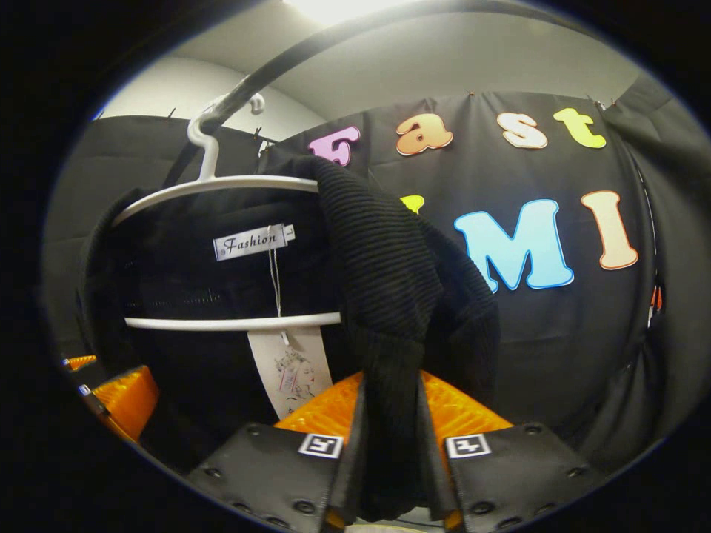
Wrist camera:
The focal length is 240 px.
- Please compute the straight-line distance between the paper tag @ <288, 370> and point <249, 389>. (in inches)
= 1.6
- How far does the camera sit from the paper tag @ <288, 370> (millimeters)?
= 140
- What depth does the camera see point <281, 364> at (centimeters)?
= 14.0
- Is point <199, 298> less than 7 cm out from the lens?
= No.
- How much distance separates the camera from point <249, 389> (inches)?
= 5.4
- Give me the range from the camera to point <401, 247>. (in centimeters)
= 11.8
